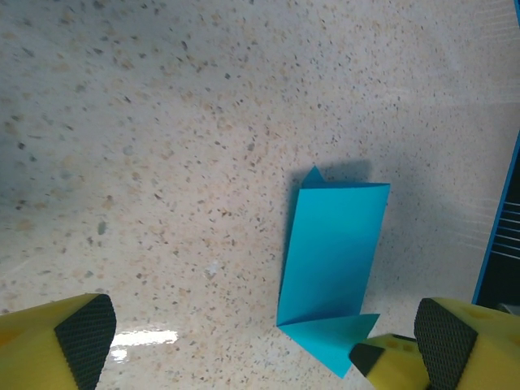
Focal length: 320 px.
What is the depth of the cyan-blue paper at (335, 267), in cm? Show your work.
True span ~ 13.5 cm
Edge pixels: (318, 360), (351, 183)
Span in pixels = sqrt((351 - 318)**2 + (360 - 183)**2) = 180 px
Depth = focal length * true span / span in pixels = 320 * 13.5 / 180 = 24.0 cm
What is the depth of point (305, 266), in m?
0.22
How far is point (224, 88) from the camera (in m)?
0.16
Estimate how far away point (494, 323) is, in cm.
7.1
